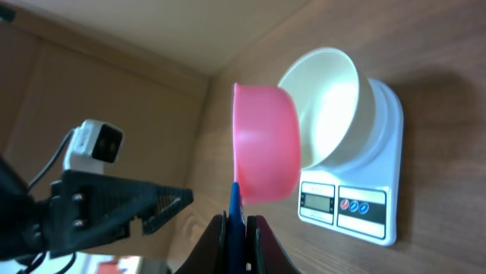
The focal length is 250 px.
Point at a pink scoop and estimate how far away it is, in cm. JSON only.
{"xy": [266, 122], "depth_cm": 11.4}
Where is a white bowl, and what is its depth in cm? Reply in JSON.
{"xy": [328, 87], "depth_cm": 37.1}
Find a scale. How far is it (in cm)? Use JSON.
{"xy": [348, 194], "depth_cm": 32.8}
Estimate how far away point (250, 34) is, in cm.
75.1
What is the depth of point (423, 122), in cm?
29.1
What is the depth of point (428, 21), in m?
0.32
